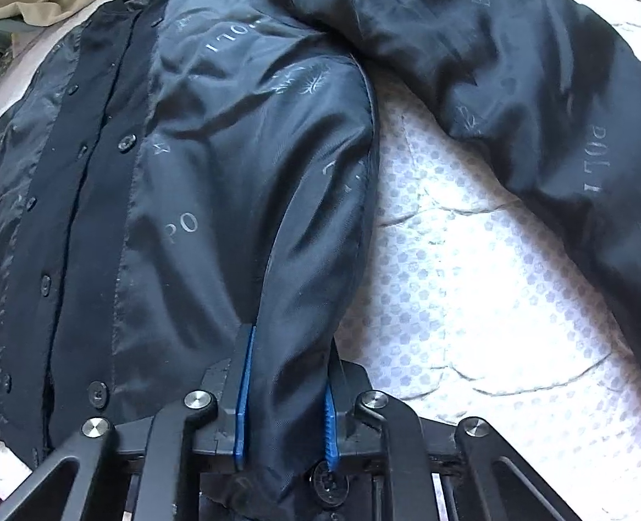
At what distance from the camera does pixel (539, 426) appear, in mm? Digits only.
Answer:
109
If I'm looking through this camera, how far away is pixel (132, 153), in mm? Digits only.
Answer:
206
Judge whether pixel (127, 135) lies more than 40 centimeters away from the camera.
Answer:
Nope
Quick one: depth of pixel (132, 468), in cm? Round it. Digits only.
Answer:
6
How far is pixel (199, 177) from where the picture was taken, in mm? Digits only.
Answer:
162
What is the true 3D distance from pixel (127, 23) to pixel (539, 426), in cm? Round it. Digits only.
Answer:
55
